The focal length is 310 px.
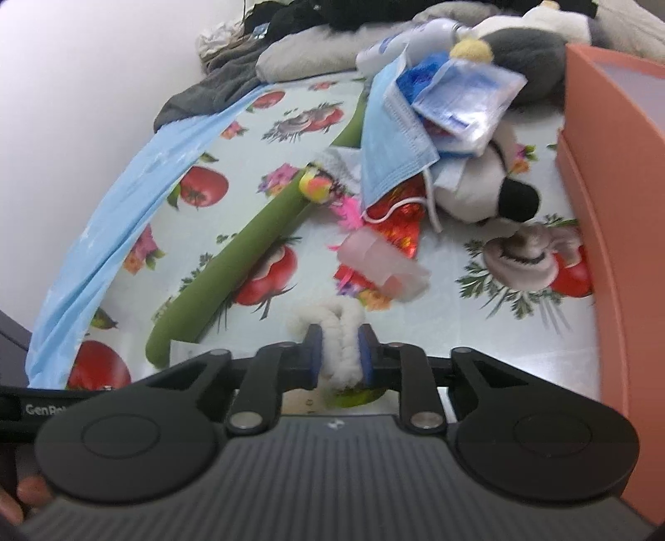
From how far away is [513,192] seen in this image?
0.182m

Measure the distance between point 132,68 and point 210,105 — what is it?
1.030 m

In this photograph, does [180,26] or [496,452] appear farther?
[180,26]

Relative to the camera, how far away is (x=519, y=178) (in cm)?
24.2

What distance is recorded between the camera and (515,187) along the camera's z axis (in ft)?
0.598

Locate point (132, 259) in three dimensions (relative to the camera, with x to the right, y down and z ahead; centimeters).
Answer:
(-20.1, 0.2, 25.6)

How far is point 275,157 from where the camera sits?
0.381 meters

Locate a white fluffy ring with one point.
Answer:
(342,329)

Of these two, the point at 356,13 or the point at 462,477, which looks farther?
the point at 356,13

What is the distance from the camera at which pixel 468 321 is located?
0.184m

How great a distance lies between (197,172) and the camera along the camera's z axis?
0.364m

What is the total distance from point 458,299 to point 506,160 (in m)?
0.115

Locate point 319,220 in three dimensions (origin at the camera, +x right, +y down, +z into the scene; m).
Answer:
(-0.017, -0.034, 0.286)

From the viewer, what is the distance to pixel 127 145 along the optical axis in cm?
115.7

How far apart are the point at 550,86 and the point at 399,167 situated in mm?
240

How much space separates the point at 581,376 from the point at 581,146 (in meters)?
0.167

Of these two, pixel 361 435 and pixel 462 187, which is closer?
pixel 361 435

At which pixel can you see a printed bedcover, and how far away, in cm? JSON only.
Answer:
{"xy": [449, 300], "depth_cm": 19.8}

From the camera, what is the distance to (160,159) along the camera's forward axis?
21.36 inches
